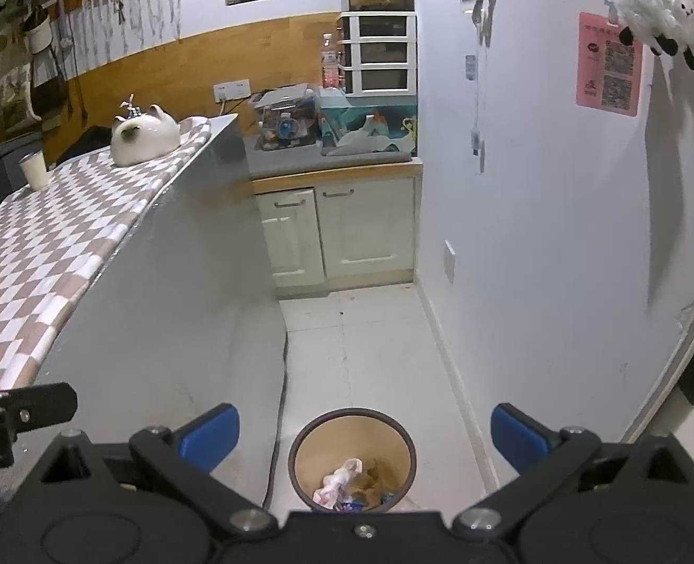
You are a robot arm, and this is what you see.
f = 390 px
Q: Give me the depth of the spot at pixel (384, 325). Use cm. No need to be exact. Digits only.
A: 138
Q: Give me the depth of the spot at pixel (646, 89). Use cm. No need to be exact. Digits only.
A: 27
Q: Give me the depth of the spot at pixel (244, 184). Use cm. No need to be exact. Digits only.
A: 107
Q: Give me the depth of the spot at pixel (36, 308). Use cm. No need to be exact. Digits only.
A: 32
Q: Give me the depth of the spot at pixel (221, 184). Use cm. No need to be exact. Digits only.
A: 86
